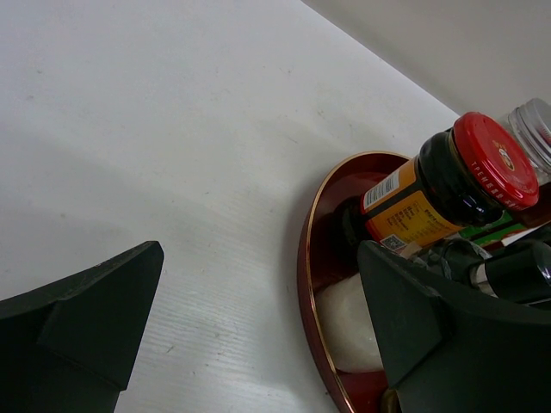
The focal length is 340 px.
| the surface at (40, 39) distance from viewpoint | 239 millimetres |
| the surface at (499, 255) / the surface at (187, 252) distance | 174 millimetres |
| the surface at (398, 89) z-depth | 493 millimetres |
